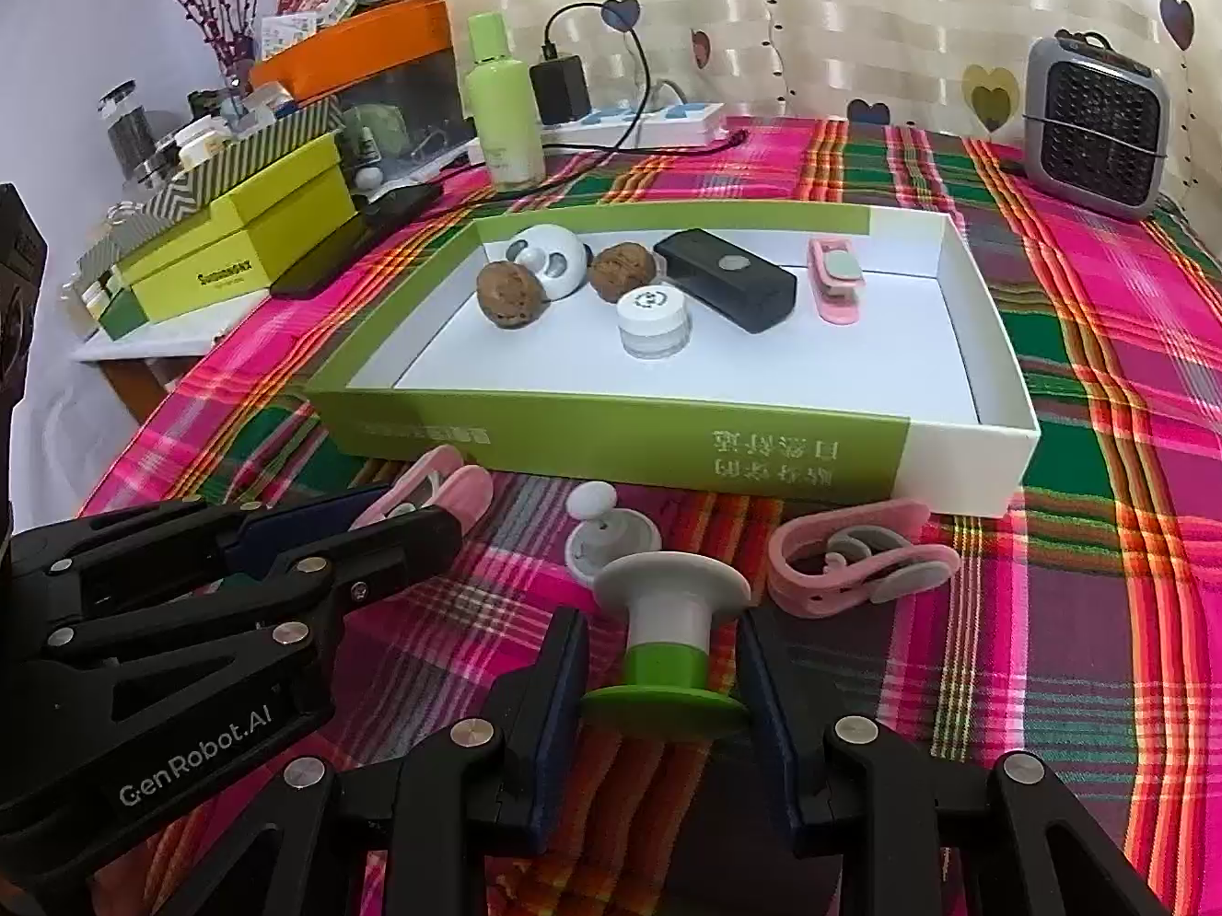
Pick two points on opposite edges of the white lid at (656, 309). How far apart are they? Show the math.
Real size ≈ 2.6 cm
Endpoints: (618, 315), (686, 305)
Apparent size = √((686 − 618)² + (315 − 305)²) = 69 px
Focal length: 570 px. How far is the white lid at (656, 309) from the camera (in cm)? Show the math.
Depth = focal length × real size ÷ apparent size = 570 × 2.6 ÷ 69 = 21.5 cm
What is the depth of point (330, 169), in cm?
42.1
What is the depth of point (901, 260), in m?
0.232
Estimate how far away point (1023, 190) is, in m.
0.322
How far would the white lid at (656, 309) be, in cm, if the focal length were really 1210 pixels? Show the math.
Depth = focal length × real size ÷ apparent size = 1210 × 2.6 ÷ 69 = 45.6 cm
